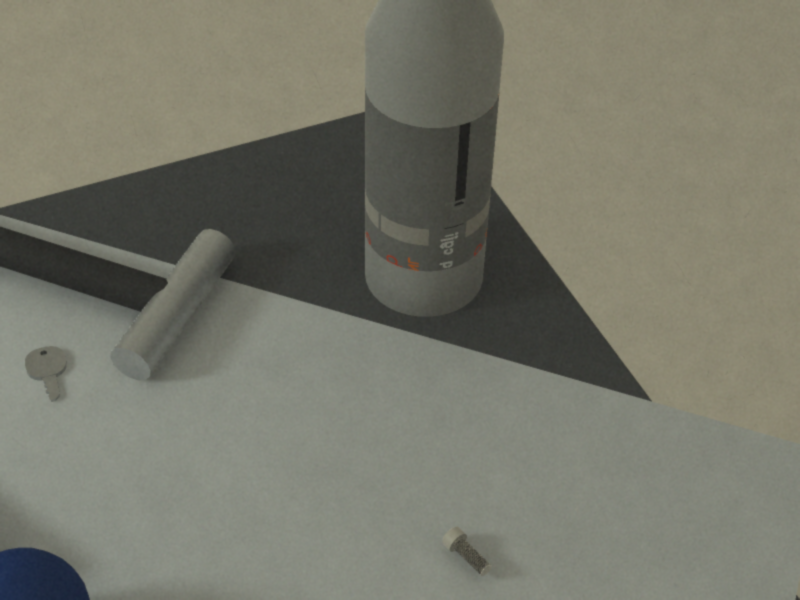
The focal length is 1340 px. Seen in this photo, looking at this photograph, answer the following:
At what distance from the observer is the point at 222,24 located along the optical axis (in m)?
2.621

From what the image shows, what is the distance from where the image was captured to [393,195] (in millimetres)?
772

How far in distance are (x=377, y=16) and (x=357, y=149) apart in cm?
24.0

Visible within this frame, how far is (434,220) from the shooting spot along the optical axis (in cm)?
77.7

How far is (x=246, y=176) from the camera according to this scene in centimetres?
92.5

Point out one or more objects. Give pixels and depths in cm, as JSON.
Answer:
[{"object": "hammer", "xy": [128, 289], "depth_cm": 81.6}, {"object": "key", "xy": [46, 368], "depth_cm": 79.6}]

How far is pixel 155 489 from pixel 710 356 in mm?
1433

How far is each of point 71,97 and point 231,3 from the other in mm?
410

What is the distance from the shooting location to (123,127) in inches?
94.25

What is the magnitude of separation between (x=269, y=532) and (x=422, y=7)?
0.290 m

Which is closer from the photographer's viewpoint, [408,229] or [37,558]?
[37,558]

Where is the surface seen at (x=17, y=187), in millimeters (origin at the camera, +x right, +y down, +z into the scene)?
(-652, -192, 2277)

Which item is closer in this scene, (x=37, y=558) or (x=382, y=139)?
(x=37, y=558)

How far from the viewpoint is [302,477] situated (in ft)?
2.452

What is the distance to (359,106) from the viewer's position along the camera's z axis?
2449mm

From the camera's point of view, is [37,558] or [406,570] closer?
[37,558]

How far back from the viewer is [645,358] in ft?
6.666

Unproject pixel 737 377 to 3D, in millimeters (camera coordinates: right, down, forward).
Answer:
(508, 117, 2009)
